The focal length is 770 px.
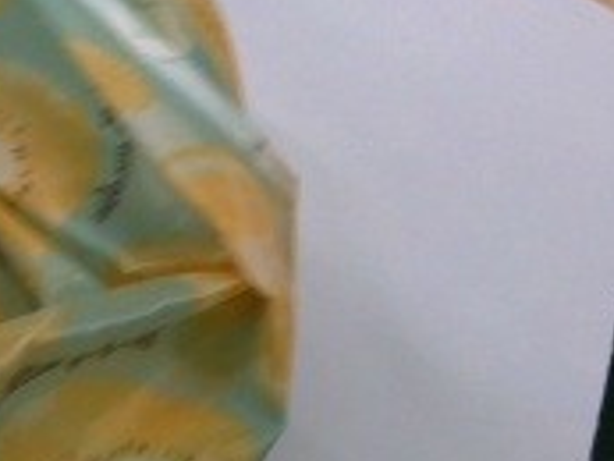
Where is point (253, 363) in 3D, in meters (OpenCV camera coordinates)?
(-0.009, 0.023, 0.133)

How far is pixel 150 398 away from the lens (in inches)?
5.26

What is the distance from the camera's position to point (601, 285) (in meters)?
0.291

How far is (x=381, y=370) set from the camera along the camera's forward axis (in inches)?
9.30

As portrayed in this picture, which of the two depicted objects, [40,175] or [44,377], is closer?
[44,377]

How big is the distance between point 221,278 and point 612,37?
324mm

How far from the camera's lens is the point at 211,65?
0.161 metres

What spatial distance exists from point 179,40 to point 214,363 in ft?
0.216

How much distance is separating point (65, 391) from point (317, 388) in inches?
4.41

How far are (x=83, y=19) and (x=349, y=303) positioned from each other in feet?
0.433

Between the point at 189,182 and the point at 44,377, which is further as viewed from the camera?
the point at 189,182

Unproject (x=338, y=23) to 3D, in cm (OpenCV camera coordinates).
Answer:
(1.2, -8.7, 33.9)

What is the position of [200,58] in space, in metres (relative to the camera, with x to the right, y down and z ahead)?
(-0.022, -0.035, 0.158)

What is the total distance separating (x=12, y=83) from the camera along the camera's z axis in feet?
0.531

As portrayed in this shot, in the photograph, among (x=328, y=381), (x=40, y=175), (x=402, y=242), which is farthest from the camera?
(x=402, y=242)

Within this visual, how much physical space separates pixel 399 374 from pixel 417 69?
149mm

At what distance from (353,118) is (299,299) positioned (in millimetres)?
90

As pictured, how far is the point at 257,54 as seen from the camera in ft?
1.013

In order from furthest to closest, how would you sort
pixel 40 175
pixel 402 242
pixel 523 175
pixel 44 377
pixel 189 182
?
pixel 523 175 → pixel 402 242 → pixel 40 175 → pixel 189 182 → pixel 44 377

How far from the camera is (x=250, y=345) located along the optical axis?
13.4 cm

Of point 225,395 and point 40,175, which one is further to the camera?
point 40,175

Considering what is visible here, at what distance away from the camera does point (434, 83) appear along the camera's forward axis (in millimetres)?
334

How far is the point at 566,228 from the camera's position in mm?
304
